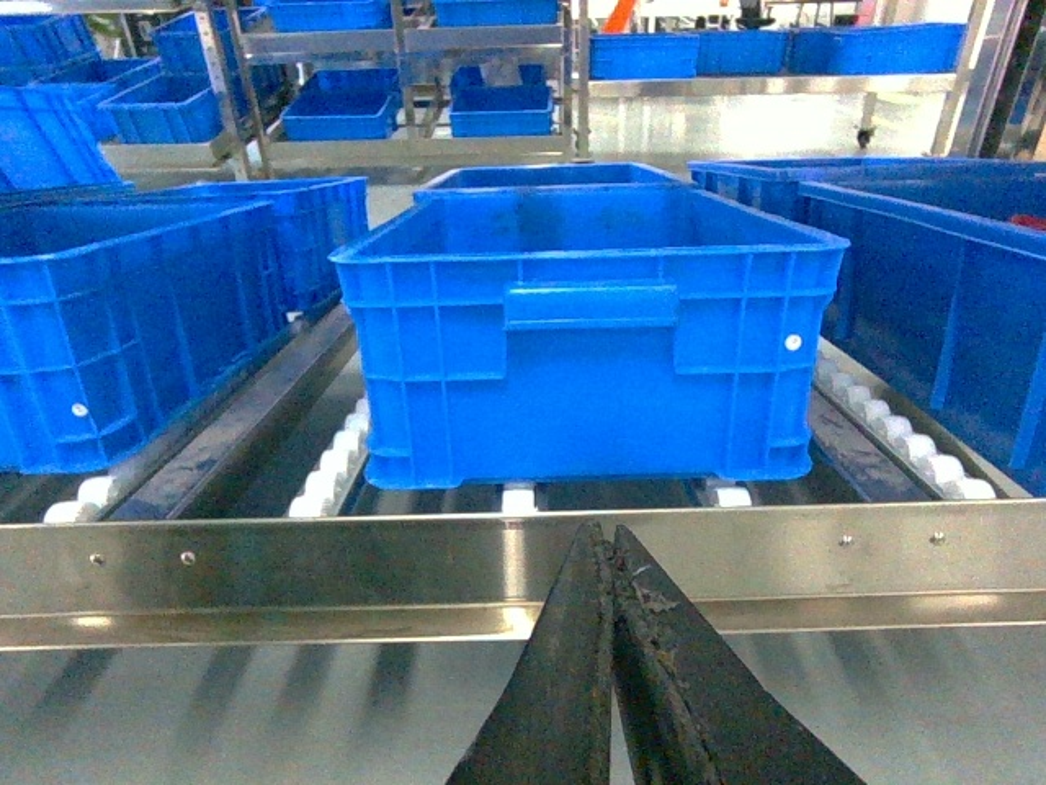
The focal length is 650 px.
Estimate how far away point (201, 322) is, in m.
0.63
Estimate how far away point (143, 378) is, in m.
0.53
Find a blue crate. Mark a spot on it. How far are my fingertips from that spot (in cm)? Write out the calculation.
Where the fingertips would meet: pixel (591, 553), depth ≈ 10.1 cm
Blue crate: pixel (525, 319), depth ≈ 38.8 cm
Forward = object depth − fingertip depth = 38.8 − 10.1 = 28.7 cm
Right of the fingertips ≈ -1.4 cm
Down from the fingertips ≈ -7.4 cm
Distance = √(forward² + right² + down²) = √(28.7² + (-1.4)² + (-7.4)²) = 29.7 cm
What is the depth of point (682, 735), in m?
0.06
